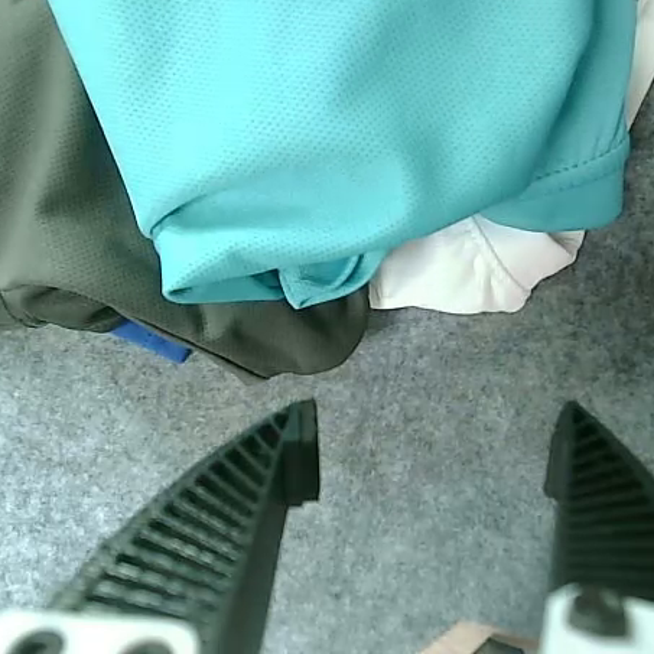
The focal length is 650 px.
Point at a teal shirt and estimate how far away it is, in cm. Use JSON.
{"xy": [305, 116], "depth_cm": 15.8}
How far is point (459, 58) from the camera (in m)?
0.162
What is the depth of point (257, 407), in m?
0.262
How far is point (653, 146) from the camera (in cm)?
24.1
